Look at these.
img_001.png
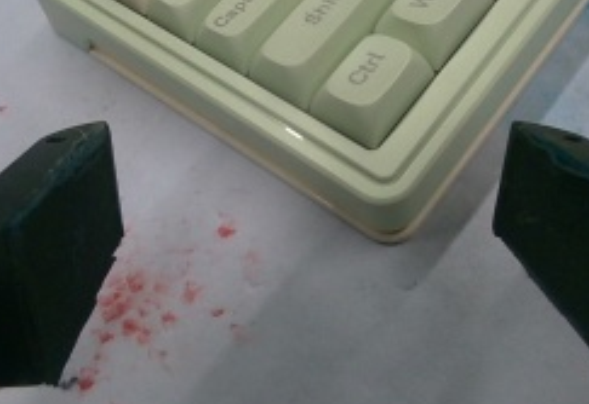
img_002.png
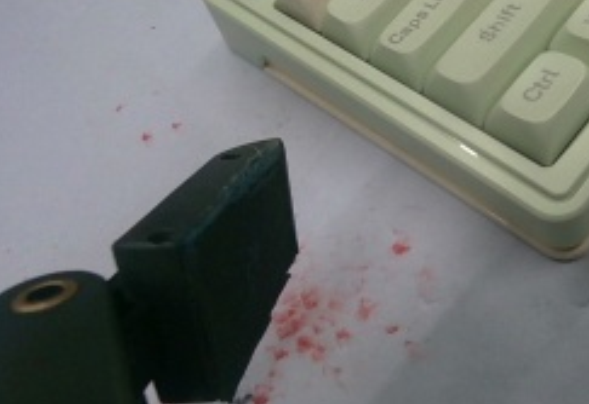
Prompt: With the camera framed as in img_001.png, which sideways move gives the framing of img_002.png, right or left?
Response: left

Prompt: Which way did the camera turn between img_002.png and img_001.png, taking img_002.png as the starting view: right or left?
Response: right

